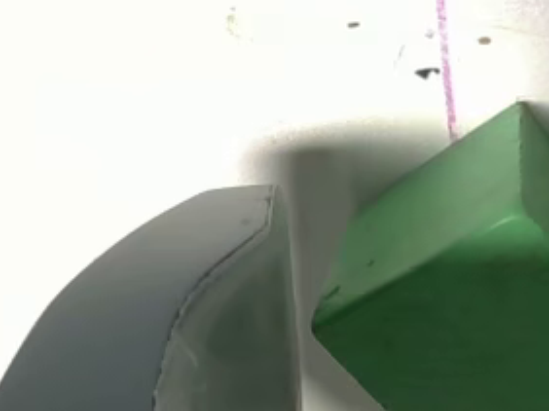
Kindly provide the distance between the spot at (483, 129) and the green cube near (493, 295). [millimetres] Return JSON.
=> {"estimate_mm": 38}
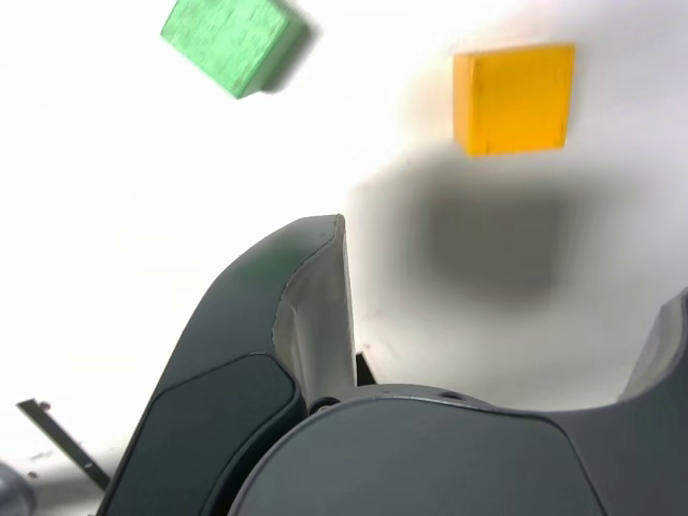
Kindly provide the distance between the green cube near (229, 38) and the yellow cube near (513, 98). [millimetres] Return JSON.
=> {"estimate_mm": 119}
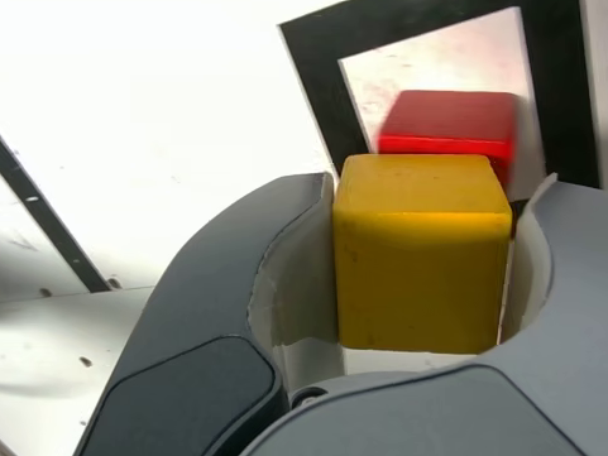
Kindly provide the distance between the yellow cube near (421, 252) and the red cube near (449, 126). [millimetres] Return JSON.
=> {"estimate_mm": 54}
